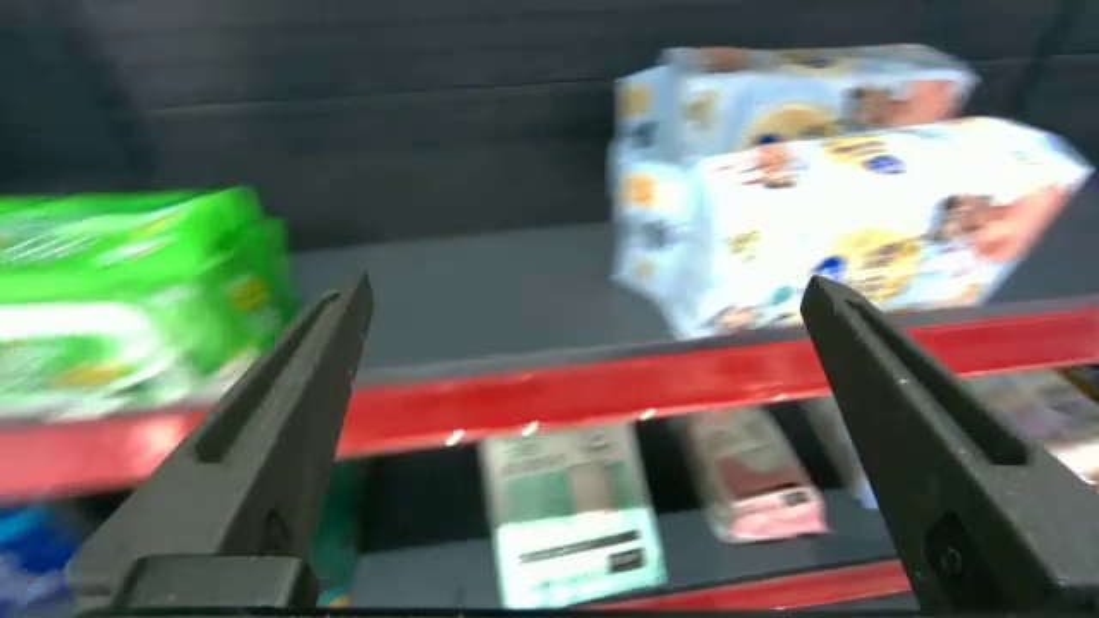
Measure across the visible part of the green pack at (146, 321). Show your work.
Real span: about 12.3 cm
Opposite edges: (142, 193), (150, 405)
Span in pixels = sqrt((150 - 142)^2 + (405 - 193)^2) = 212 px
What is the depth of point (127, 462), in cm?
33.9
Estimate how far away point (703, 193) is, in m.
0.30
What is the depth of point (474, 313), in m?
0.38
